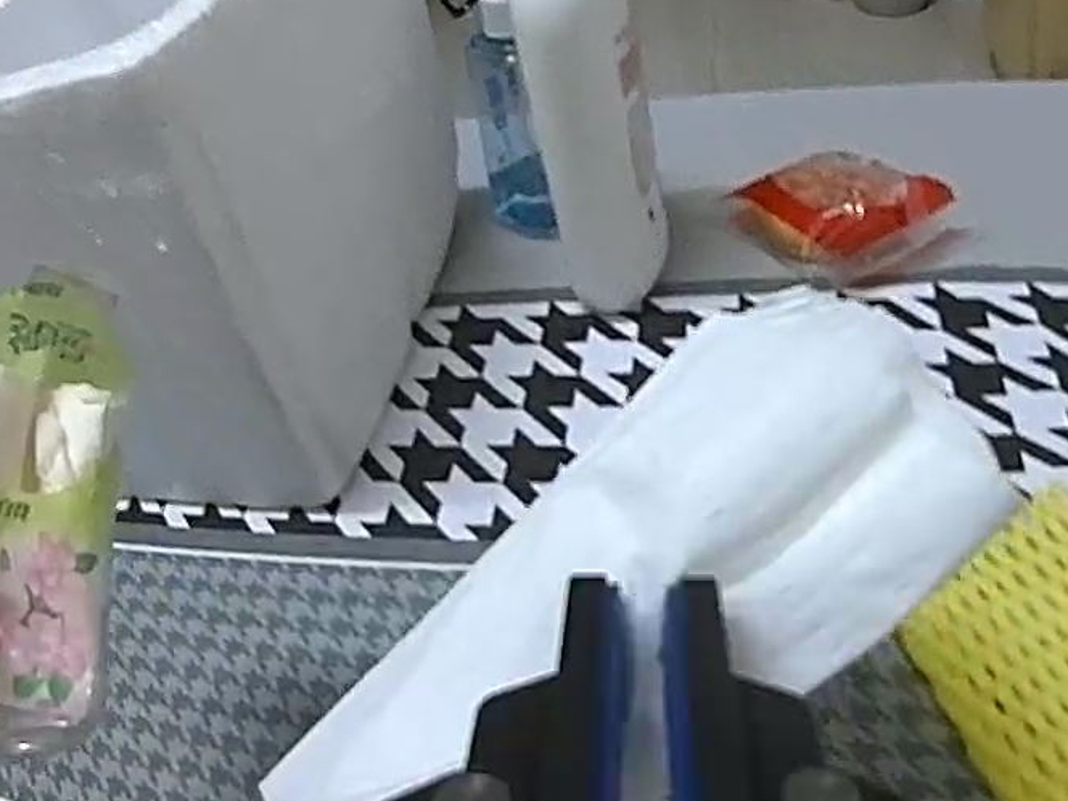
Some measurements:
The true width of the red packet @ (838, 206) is 80 mm.
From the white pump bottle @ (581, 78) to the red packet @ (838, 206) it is 111 mm.
